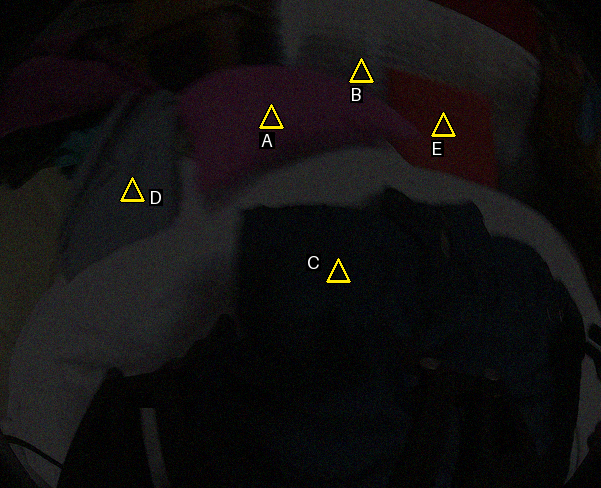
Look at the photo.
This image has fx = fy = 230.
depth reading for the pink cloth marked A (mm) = 255
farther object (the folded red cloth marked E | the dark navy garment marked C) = folded red cloth
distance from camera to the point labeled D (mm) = 301
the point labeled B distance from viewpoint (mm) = 567
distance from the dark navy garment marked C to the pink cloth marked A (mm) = 212
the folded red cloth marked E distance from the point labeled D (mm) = 790
